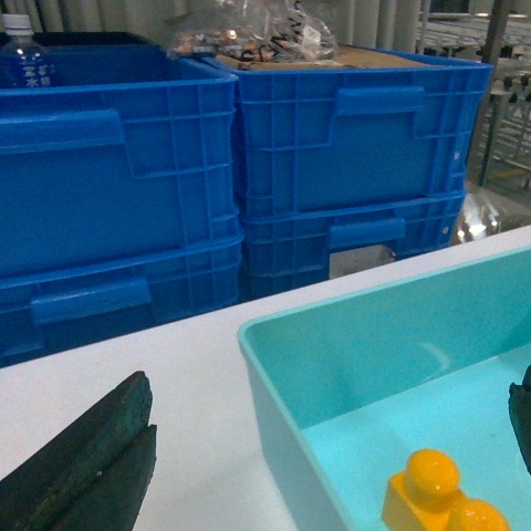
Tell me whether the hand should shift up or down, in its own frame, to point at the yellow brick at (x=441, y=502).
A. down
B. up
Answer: A
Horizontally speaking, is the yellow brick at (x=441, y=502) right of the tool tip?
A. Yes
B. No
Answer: A
